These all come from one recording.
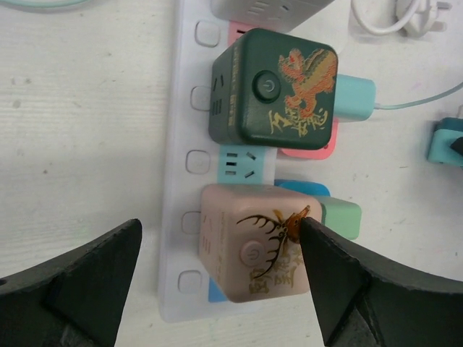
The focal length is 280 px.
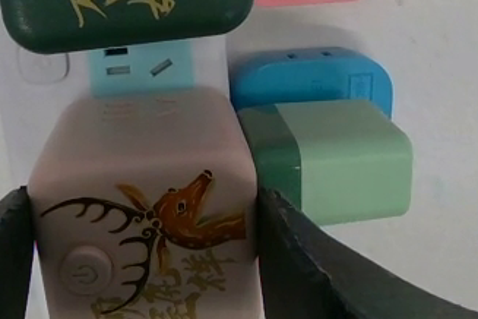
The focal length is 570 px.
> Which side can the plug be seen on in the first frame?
Right
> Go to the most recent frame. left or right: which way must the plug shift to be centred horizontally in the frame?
Right
